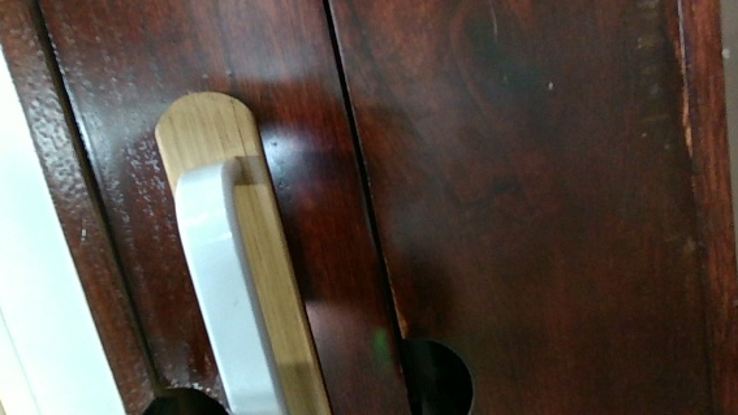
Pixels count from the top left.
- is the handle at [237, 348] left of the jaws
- Yep.
